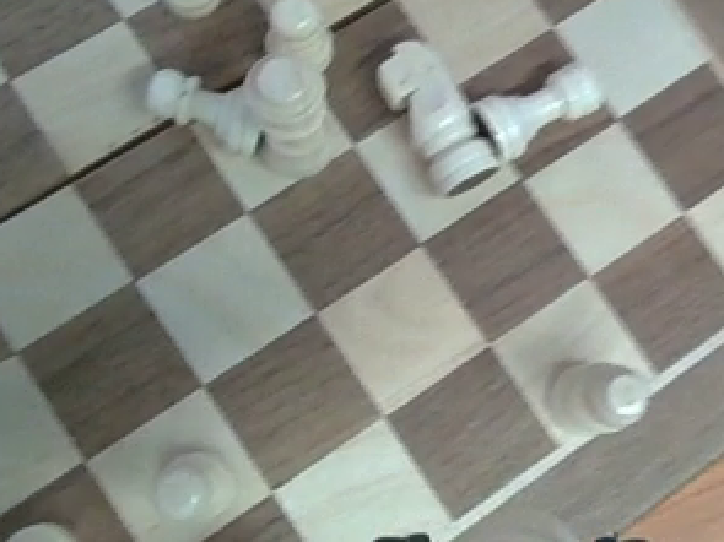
[request] Does the point at (408, 521) sit beyond the 6.4 in mark from the camera? Answer in JSON.
[reply] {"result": true}
[request] How distant is the point at (239, 38) from the point at (283, 459) in inches? Answer in JSON.
[reply] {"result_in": 4.1}
[request] What distance separates the point at (479, 369) from the point at (195, 489) in inches? Answer in JSON.
[reply] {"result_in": 2.8}
